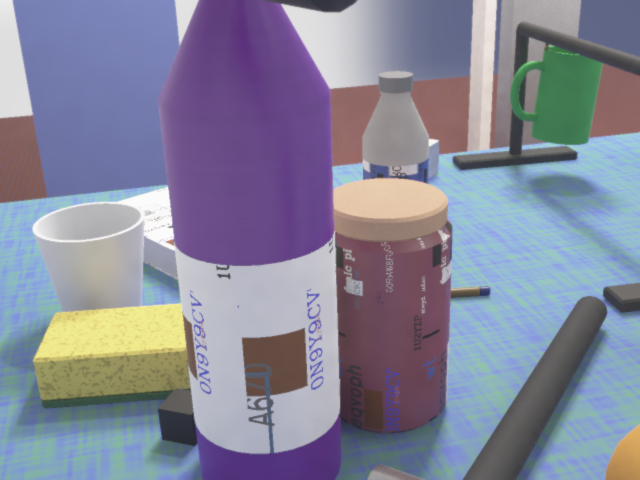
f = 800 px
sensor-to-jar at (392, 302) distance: 48 centimeters
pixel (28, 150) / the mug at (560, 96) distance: 374 centimeters
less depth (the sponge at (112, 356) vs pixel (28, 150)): The sponge at (112, 356)
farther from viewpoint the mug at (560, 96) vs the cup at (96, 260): The mug
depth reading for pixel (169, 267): 75 centimeters
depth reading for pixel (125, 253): 63 centimeters
